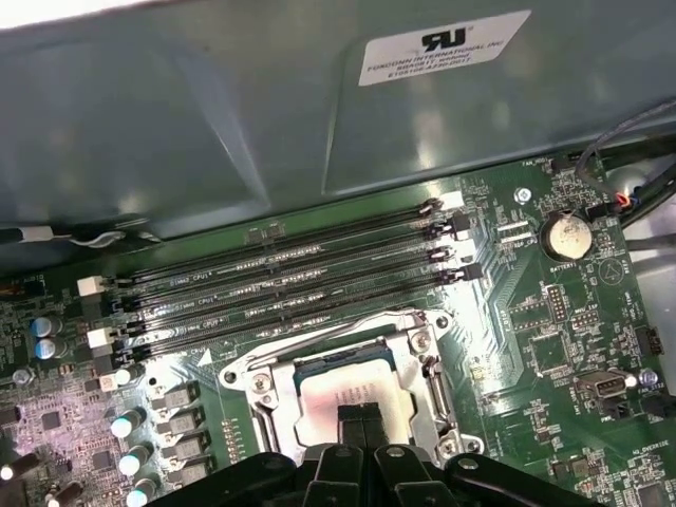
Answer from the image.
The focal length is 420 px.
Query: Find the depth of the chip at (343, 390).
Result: 6.8 inches
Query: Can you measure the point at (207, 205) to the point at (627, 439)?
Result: 8.3 inches
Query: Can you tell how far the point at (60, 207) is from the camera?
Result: 4.8 inches
